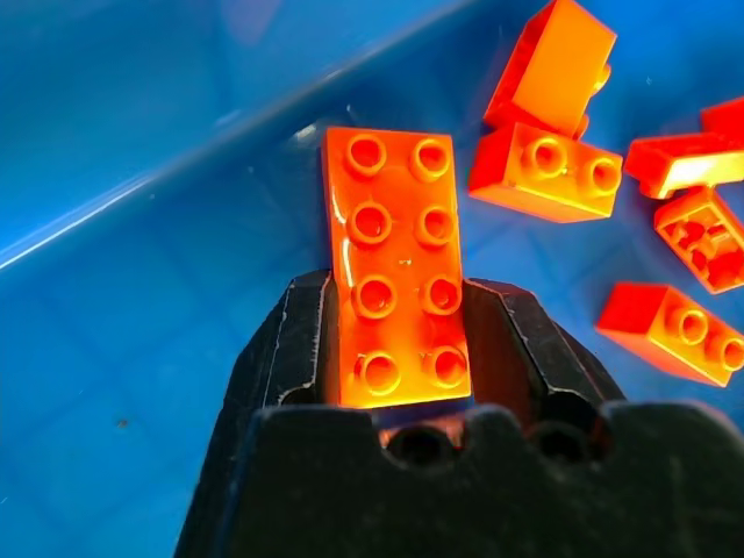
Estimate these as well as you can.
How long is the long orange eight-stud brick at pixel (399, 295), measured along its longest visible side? 0.066m
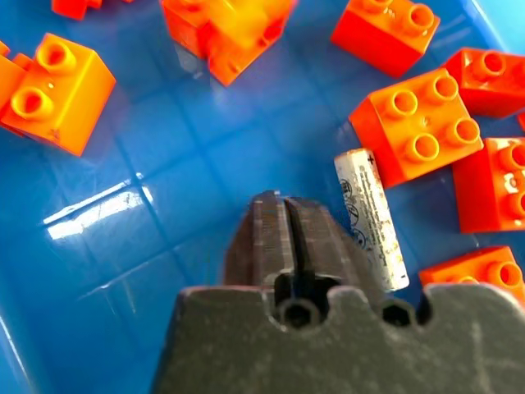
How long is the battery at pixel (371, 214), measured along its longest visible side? 0.048m
